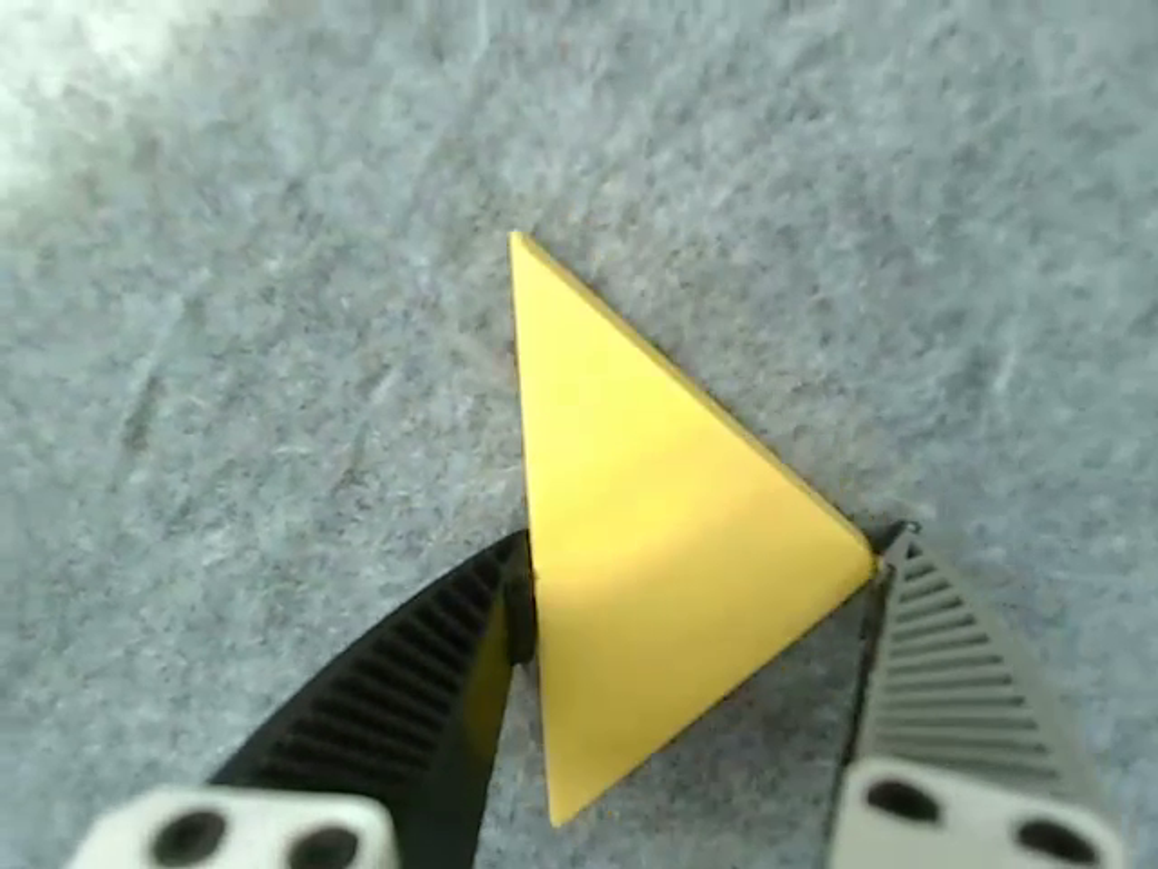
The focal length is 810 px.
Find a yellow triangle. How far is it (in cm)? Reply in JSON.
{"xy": [684, 556], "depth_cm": 11.3}
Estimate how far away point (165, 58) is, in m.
0.084
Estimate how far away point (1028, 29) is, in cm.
8.9
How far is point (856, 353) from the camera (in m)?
0.105
